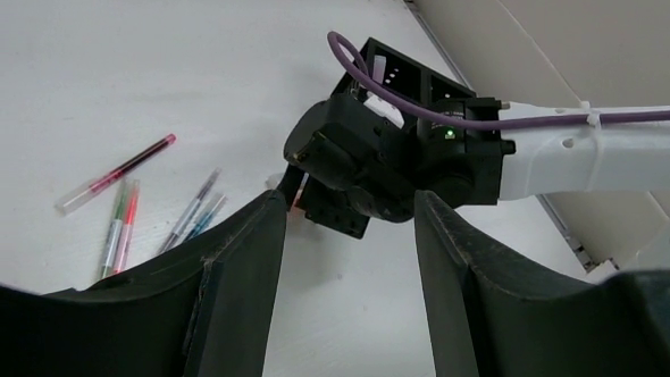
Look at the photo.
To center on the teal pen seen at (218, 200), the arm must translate left.
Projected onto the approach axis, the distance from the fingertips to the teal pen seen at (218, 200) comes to 19.3cm.
